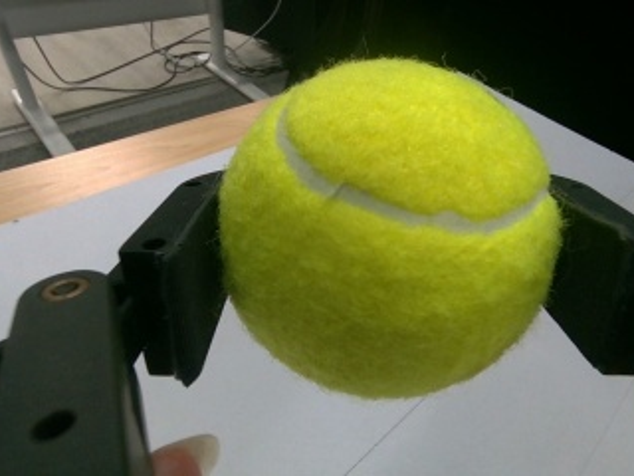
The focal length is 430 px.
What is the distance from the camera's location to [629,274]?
0.07m

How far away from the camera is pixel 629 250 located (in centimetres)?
7.2

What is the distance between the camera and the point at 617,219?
0.08 meters

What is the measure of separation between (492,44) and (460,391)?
50.11 inches

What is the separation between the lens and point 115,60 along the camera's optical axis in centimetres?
215.5

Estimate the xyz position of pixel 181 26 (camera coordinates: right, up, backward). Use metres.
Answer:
(-0.783, 1.227, -2.557)

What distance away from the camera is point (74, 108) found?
1804 mm

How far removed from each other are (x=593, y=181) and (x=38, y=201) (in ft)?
1.90

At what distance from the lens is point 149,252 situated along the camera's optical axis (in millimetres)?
75

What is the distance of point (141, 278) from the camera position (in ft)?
0.25

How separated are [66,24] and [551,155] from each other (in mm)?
1655

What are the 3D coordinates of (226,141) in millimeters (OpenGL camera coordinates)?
(-102, 110, -500)

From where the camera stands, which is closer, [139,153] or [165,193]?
[165,193]

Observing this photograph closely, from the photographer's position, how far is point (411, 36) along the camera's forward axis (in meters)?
1.54

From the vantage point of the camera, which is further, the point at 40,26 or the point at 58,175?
the point at 40,26

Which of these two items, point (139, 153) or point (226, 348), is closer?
point (226, 348)

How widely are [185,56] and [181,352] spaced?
8.103 ft

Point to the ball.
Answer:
(391,225)
